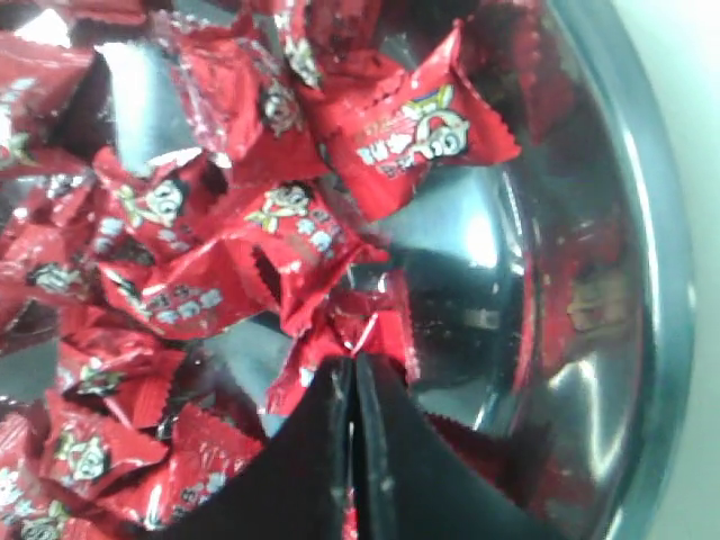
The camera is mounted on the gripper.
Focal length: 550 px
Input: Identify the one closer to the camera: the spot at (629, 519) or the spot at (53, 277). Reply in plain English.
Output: The spot at (629, 519).
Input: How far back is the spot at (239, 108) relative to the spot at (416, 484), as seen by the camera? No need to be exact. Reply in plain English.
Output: 4 centimeters more distance.
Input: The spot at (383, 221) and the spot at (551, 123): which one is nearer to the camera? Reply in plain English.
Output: The closer one is the spot at (551, 123).
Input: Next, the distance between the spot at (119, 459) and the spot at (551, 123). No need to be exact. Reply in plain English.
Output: Around 12 centimeters.
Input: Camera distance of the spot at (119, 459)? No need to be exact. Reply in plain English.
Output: Estimated at 13 centimeters.
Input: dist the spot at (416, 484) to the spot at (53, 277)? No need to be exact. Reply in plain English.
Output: Roughly 10 centimeters in a straight line.
